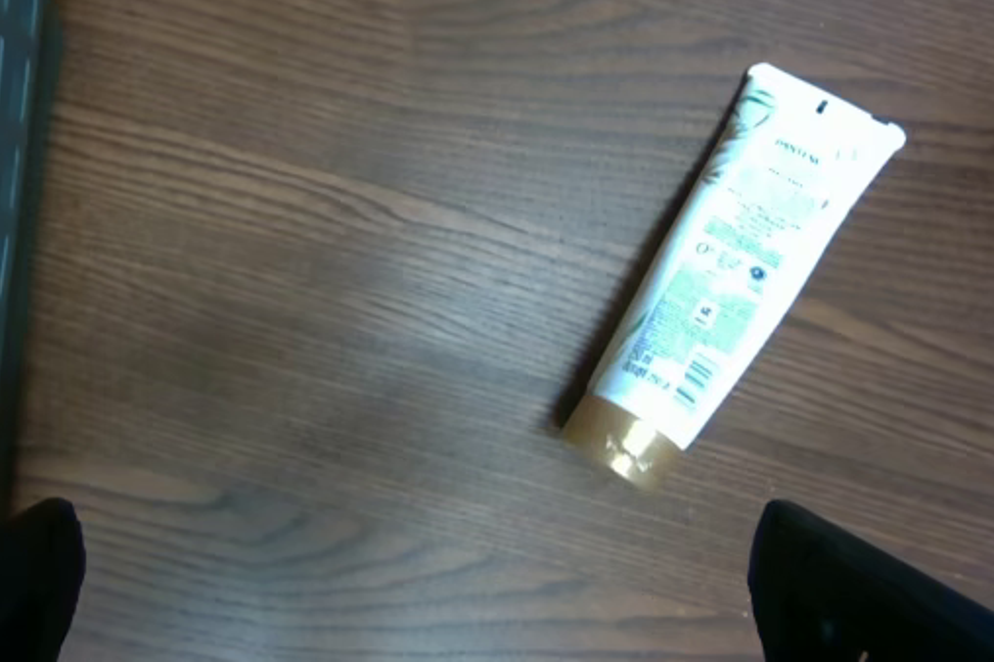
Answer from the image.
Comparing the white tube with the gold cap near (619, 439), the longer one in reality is the white tube.
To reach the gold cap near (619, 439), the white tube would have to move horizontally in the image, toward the left.
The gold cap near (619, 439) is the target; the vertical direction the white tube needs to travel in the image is down.
